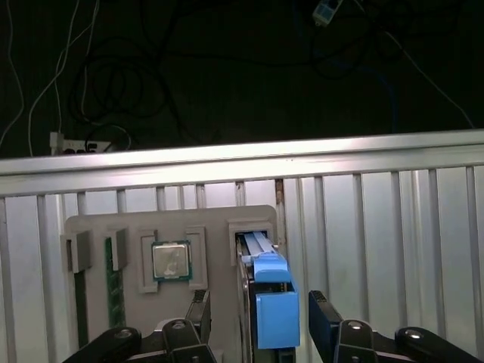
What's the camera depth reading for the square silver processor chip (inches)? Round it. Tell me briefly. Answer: Close to 11 in.
